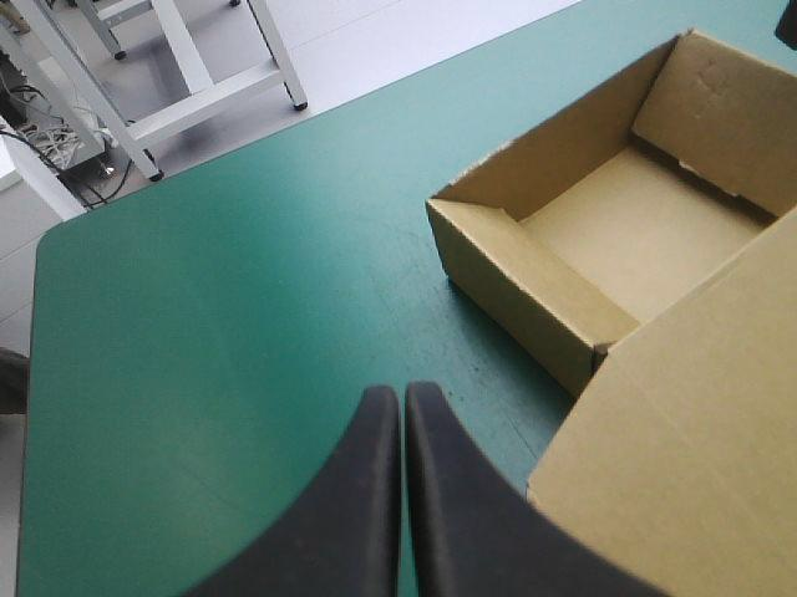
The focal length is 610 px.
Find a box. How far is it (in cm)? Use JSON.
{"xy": [593, 220], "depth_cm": 55.6}
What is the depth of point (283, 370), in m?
0.533
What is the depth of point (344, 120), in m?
0.733
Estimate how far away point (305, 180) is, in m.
0.681
